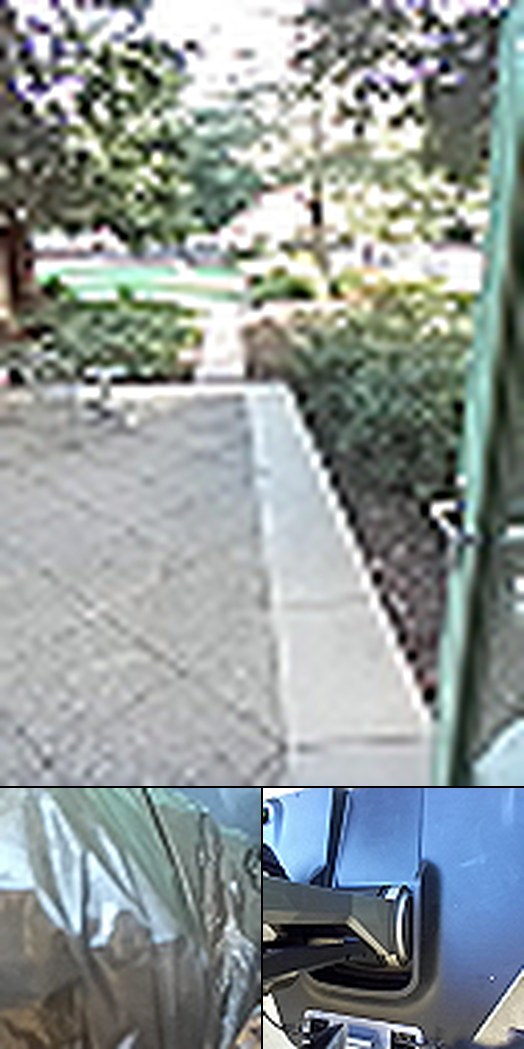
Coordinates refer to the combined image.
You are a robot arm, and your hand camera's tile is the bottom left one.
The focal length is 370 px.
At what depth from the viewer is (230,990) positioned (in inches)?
5.85

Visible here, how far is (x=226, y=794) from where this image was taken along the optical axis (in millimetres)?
606

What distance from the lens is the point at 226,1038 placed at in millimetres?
148

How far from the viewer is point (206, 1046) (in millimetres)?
144
